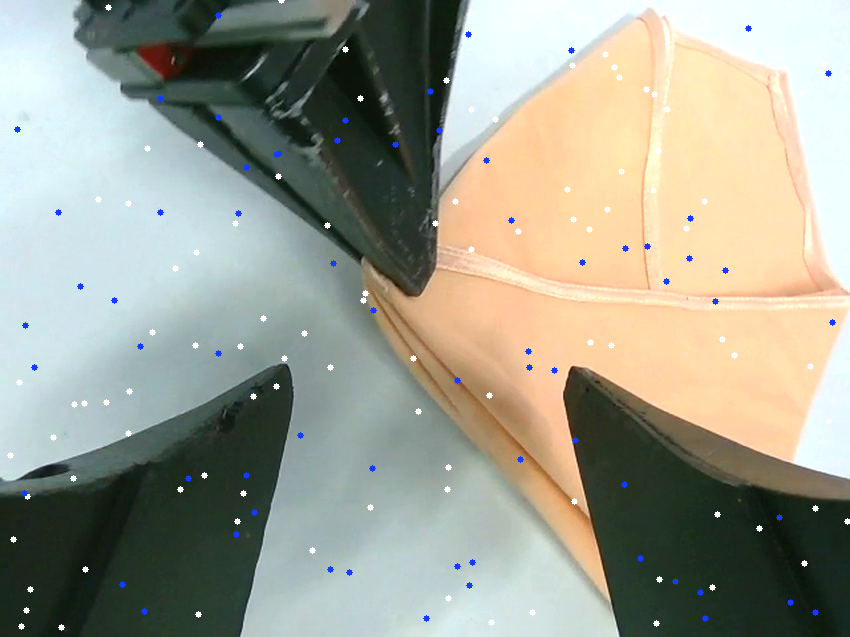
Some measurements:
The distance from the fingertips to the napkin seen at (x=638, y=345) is 5.2 inches.
